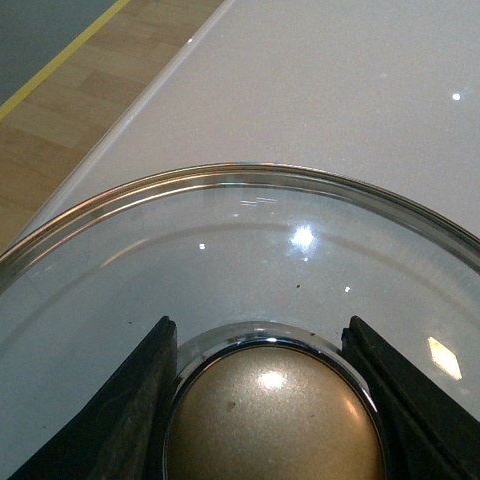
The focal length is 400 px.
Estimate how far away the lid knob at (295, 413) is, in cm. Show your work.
Physical size: about 3.8 cm
Edges: (175, 413), (369, 413)
Size in the image = 369 - 175 = 194 px
Depth = focal length * physical size / size in the image = 400 * 3.8 / 194 = 7.8 cm
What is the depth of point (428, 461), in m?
0.063
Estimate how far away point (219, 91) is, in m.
0.258
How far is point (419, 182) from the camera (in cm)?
21.0
